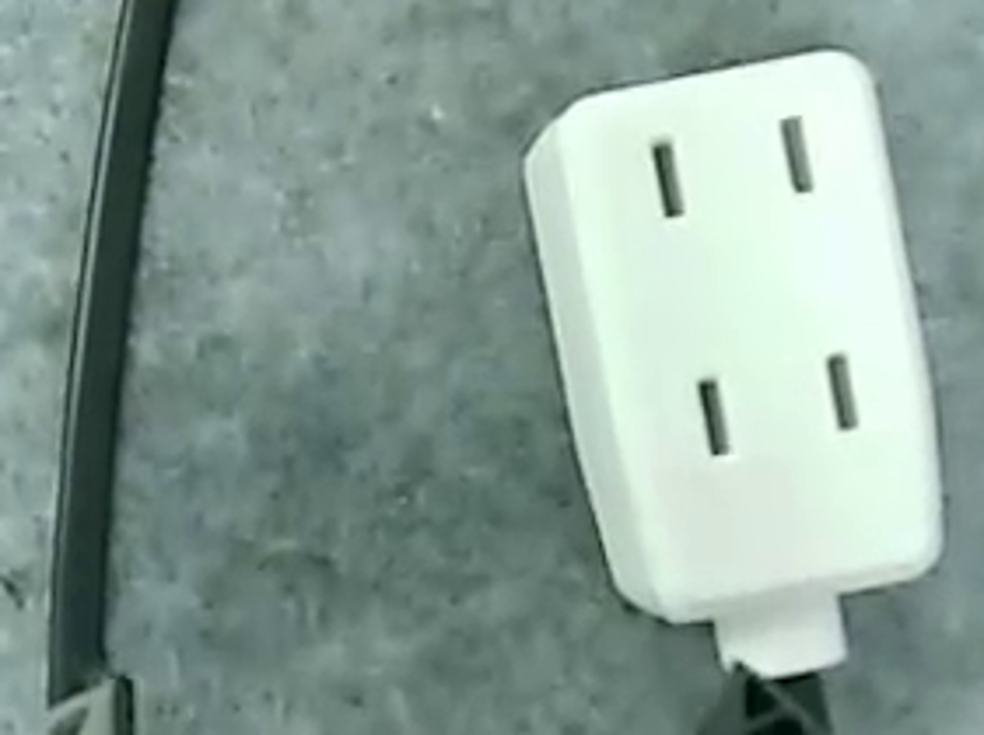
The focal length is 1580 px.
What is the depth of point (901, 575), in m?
0.147
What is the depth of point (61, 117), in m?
0.164
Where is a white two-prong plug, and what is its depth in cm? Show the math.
Location: (712, 211)
Edges: (691, 79), (801, 675)
Span in pixels = sqrt((801 - 691)**2 + (675 - 79)**2) = 606 px
True span ~ 5.7 cm
Depth = focal length * true span / span in pixels = 1580 * 5.7 / 606 = 14.9 cm
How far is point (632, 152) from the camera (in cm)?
14.4
